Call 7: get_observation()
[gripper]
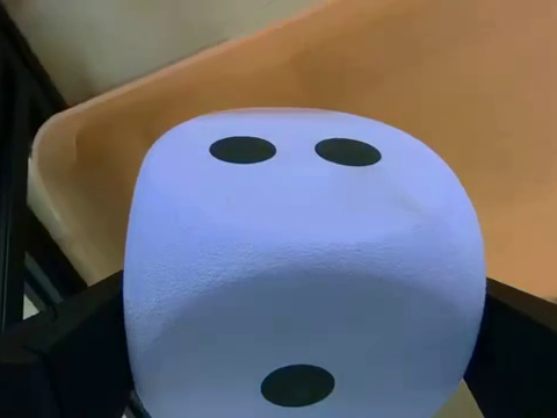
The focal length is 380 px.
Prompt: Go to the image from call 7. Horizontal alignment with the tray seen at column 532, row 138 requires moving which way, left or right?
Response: right

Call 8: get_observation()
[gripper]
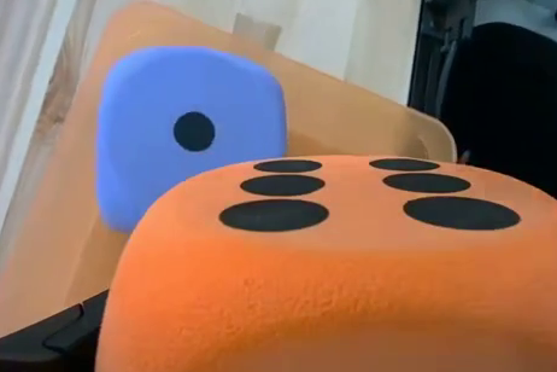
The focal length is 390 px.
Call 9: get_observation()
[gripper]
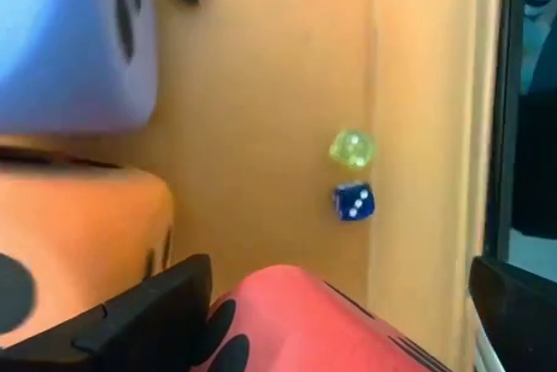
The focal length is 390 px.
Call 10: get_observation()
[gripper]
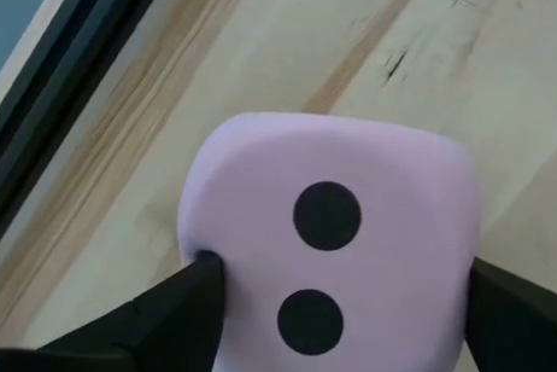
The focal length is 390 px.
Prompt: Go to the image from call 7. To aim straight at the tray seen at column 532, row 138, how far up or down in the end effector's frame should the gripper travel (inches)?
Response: up: 1.1

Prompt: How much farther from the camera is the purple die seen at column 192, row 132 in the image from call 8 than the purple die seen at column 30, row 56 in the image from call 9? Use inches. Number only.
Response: 3.9

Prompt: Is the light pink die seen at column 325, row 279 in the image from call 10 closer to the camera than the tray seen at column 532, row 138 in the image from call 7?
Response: yes

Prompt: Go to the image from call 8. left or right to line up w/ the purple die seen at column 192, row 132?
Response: left

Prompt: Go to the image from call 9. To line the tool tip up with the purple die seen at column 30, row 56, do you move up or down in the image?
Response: up

